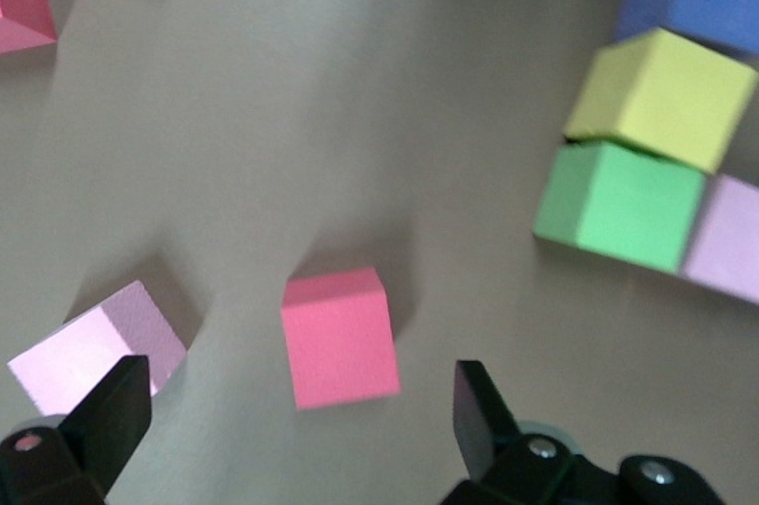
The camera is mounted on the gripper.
The gripper backs away from the green block located at [620, 203] by moving to the left.
The vertical direction in the image that takes the gripper toward the green block located at [620, 203] is up.
